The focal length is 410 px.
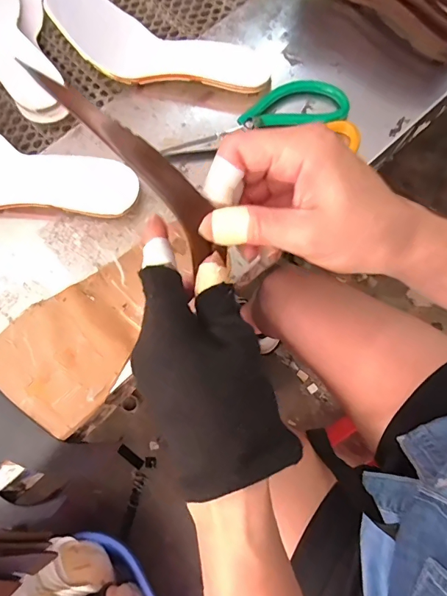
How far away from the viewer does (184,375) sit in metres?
0.197

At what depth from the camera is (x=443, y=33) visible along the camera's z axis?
38.2 centimetres

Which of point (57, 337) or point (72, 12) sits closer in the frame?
point (57, 337)

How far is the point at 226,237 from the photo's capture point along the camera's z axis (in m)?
0.215

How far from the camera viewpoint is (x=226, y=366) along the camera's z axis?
198 mm

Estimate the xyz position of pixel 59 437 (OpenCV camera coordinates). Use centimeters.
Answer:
(-13.0, 11.0, 32.4)

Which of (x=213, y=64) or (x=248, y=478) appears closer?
(x=248, y=478)

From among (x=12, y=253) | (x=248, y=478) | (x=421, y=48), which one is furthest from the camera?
(x=421, y=48)

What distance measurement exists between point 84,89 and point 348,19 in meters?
0.306

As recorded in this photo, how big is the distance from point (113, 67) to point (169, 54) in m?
0.059

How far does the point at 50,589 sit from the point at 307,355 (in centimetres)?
62.6

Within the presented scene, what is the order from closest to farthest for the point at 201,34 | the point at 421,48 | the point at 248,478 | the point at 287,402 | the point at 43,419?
the point at 248,478 → the point at 43,419 → the point at 421,48 → the point at 201,34 → the point at 287,402

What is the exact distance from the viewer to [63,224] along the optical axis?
380mm

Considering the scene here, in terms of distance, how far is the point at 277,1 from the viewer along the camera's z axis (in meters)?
0.452

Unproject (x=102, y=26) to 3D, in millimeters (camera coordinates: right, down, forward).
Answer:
(-125, -281, 424)

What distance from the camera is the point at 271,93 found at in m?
0.399

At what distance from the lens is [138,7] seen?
1.611 feet

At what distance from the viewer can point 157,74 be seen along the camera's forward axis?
41.3 centimetres

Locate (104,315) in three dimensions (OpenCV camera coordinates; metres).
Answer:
(-0.102, 0.015, 0.351)

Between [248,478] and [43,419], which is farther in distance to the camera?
[43,419]

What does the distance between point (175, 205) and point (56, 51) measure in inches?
16.13

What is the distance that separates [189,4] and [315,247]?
1.435 ft
